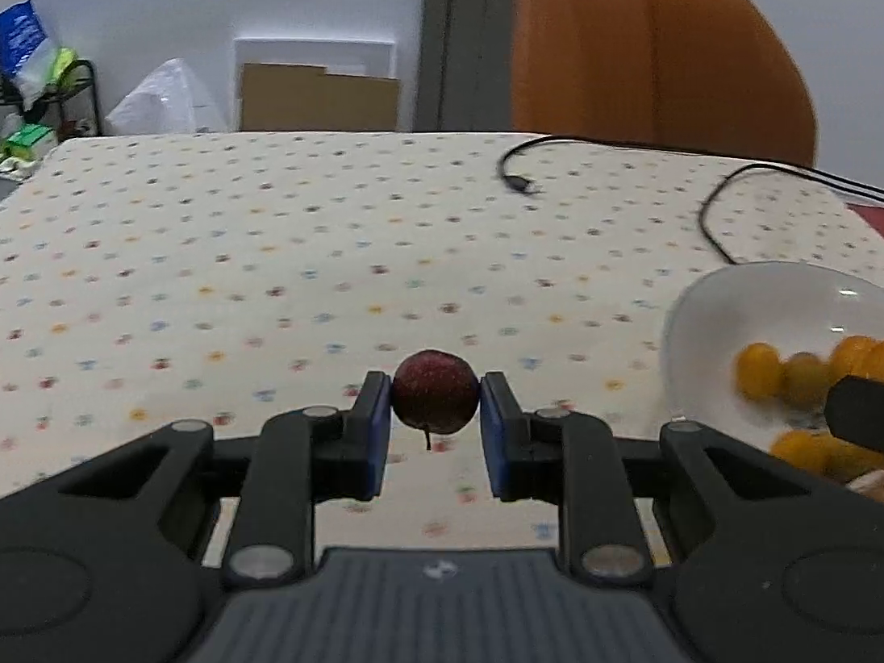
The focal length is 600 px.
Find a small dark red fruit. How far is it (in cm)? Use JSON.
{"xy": [434, 384], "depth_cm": 13.8}
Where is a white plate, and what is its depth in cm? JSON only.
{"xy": [797, 308], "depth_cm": 27.3}
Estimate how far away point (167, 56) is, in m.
1.558
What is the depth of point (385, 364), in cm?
26.2
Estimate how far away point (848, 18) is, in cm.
100.7
